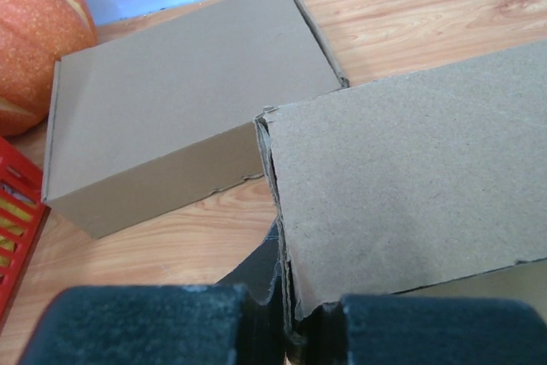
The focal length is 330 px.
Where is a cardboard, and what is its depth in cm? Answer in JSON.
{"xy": [162, 93], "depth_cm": 29.1}
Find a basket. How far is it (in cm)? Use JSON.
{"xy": [7, 209], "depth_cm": 28.7}
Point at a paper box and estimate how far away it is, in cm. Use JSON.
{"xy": [422, 213], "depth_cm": 7.1}
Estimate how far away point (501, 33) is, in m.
0.333
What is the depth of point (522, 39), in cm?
32.4
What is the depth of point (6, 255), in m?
0.279
